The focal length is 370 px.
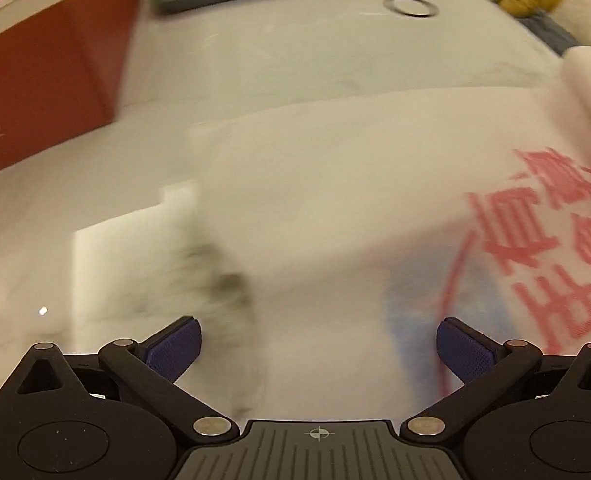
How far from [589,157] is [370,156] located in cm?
17.1

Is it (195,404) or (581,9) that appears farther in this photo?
(581,9)

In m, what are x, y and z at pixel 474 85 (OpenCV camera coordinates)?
(0.137, -0.120, 0.238)

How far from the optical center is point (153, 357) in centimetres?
9.7

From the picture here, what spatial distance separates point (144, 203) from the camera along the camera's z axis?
192 millimetres

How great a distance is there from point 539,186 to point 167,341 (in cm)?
21.5

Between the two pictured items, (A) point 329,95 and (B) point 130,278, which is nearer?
(B) point 130,278

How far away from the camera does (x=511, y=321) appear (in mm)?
145

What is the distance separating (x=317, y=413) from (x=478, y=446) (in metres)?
0.09

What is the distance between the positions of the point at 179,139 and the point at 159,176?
0.03 meters

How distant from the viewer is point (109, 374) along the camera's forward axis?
3.11 inches

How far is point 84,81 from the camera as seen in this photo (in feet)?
0.65

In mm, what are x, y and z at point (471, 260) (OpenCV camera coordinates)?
(86, 11, 163)

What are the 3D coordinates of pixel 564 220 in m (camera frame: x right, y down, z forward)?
(0.157, -0.011, 0.171)

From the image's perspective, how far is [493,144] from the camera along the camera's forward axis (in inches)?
8.06

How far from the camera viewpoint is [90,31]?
189mm

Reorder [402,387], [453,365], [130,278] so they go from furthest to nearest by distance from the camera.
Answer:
[130,278]
[402,387]
[453,365]

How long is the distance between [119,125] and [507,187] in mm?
259

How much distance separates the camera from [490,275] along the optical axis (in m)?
0.16

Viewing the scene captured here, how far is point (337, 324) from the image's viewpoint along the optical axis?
15.2 centimetres

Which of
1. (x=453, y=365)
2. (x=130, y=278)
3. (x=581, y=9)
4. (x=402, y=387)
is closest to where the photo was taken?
(x=453, y=365)

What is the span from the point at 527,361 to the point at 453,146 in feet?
0.53

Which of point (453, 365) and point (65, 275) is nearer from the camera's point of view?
point (453, 365)
